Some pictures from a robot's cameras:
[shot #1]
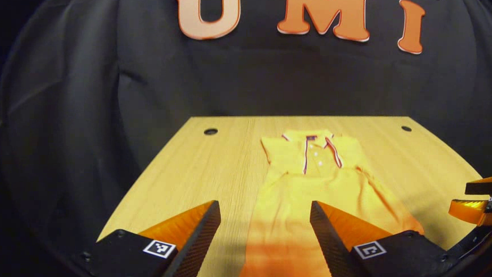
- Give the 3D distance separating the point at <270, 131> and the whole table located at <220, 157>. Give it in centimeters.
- about 19.7 centimetres
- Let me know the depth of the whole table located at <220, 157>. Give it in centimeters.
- about 46.1 centimetres
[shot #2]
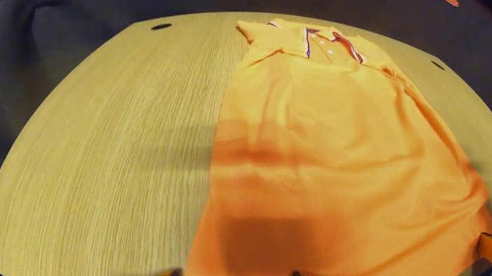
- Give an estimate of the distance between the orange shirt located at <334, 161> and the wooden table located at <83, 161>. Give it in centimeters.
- about 26.0 centimetres
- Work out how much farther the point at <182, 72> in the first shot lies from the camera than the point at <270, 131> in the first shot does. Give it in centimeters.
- about 8.7 centimetres
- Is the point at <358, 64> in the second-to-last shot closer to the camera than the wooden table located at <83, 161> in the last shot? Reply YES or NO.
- NO
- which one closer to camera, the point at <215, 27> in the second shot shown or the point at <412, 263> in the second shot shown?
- the point at <412, 263> in the second shot shown
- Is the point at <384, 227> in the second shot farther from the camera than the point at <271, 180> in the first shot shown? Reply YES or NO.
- NO
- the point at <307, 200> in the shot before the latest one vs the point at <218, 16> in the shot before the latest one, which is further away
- the point at <218, 16> in the shot before the latest one
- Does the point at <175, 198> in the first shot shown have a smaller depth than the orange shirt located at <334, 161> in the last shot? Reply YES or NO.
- NO
